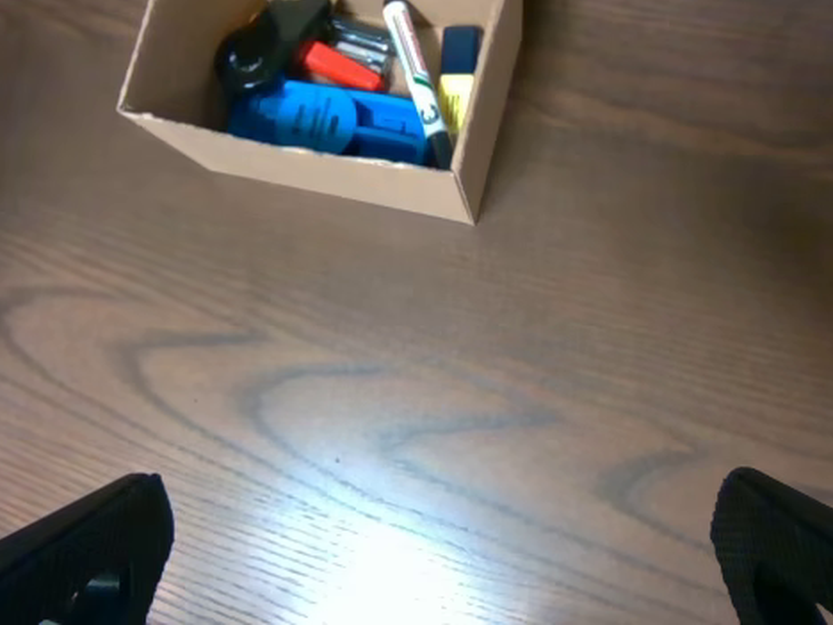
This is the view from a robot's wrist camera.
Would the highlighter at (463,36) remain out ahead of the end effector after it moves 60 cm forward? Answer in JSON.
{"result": false}
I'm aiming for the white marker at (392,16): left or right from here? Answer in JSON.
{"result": "left"}
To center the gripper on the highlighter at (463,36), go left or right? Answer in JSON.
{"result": "right"}
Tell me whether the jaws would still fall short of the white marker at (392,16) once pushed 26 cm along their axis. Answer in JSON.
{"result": true}
